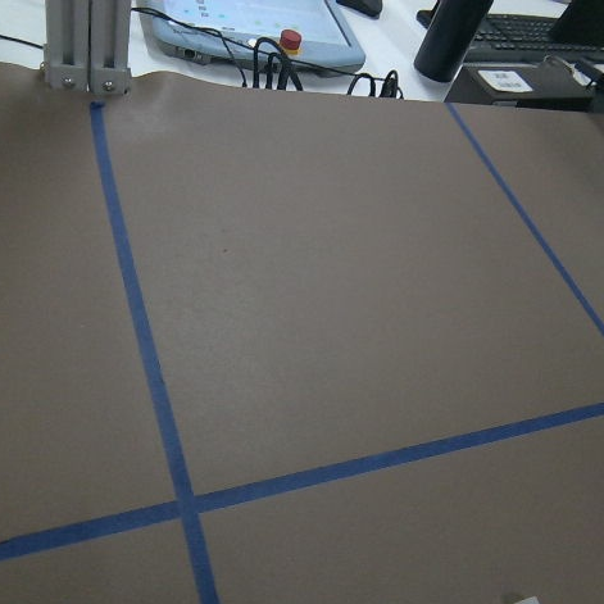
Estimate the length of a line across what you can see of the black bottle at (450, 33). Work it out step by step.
Real span ≈ 6.6 cm
Edges: (431, 24), (470, 44)
Span in the image = √((470 − 431)² + (44 − 24)²) = 44 px
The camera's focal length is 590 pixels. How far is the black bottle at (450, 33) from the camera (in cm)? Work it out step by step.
Distance from the camera = focal length × real span ÷ span in the image = 590 × 6.6 ÷ 44 = 88.5 cm
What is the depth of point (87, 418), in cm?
34.7
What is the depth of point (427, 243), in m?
0.535
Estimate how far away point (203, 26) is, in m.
0.787
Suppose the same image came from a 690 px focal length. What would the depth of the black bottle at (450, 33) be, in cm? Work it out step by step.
Distance from the camera = focal length × real span ÷ span in the image = 690 × 6.6 ÷ 44 = 103.5 cm
